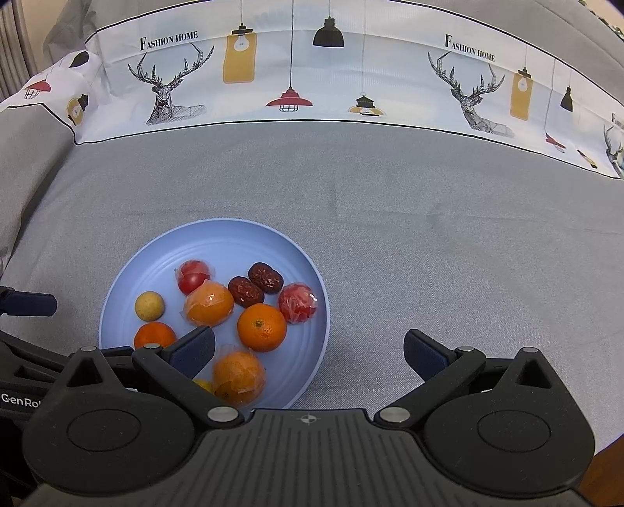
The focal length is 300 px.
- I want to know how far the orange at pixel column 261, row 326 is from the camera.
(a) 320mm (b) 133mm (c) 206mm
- c
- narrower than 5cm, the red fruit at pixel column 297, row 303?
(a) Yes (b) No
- a
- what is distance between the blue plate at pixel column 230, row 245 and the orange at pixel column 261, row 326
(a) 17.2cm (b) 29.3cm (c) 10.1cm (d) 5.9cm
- c
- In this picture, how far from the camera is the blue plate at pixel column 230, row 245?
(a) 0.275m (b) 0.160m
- a
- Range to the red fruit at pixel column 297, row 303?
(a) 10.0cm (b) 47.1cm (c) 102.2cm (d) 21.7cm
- d
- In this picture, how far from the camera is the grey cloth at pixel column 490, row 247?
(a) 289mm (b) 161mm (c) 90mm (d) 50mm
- a
